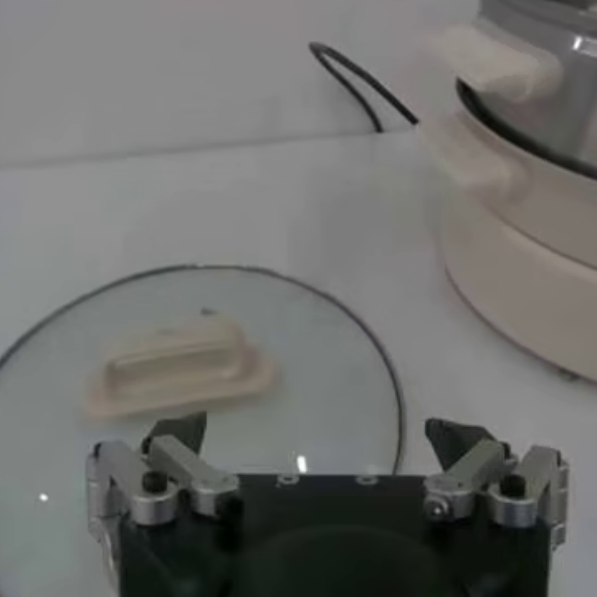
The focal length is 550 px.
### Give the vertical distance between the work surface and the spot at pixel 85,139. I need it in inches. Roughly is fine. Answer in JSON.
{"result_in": 1}

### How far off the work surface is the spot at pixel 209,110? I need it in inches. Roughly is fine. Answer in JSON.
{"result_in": 2}

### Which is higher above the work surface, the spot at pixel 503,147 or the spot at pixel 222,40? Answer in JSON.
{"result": "spot at pixel 503,147"}

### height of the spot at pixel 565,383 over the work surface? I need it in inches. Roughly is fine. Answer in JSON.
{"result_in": 0}

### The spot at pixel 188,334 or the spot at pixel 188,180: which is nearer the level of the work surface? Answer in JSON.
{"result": "spot at pixel 188,180"}

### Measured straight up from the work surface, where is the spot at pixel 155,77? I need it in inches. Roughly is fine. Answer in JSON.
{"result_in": 3}

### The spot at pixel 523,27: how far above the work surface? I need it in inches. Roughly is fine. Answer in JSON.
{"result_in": 8}

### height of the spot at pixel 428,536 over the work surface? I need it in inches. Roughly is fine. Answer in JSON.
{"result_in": 7}

